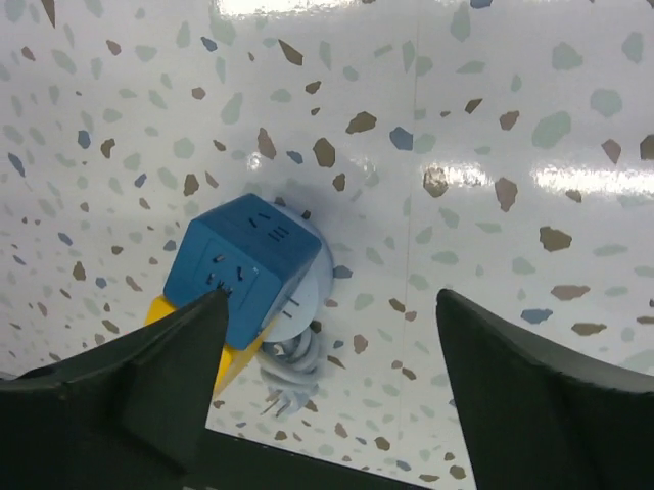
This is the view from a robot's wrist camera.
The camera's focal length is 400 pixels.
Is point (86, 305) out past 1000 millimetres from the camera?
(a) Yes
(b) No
(b) No

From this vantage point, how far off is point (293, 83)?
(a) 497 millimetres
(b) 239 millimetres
(b) 239 millimetres

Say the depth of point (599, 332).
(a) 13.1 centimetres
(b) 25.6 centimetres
(b) 25.6 centimetres

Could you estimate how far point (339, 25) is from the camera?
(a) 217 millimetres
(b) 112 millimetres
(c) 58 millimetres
(a) 217 millimetres

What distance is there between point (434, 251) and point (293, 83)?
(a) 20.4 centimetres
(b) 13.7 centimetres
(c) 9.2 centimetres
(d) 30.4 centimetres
(b) 13.7 centimetres

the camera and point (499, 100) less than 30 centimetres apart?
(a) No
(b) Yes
(b) Yes

